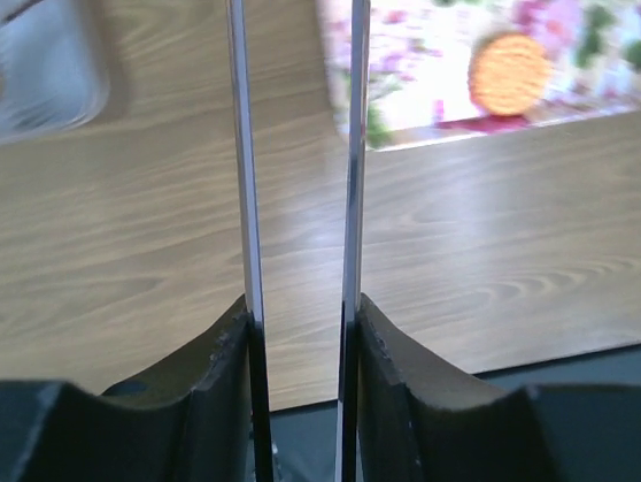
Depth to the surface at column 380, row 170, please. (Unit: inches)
approximately 12.2 in
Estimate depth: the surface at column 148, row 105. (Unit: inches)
approximately 11.3 in
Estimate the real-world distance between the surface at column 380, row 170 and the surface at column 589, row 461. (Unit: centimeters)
approximately 28.8 cm
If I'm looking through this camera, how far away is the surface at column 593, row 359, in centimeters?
approximately 37.0 cm
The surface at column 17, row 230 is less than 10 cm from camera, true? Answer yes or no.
no
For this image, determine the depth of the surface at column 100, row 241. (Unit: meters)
approximately 0.311 m
